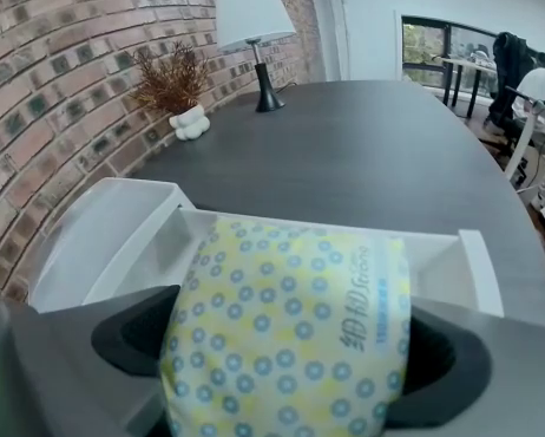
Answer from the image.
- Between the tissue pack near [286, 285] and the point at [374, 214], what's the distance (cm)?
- Around 15.7 centimetres
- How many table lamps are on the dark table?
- There is one table lamp.
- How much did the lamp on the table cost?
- Can't tell from the photo
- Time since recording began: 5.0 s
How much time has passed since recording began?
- 5.0 s have passed since recording began.
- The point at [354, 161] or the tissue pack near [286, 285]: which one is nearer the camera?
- The tissue pack near [286, 285]
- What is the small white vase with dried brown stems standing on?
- The dark tabletop
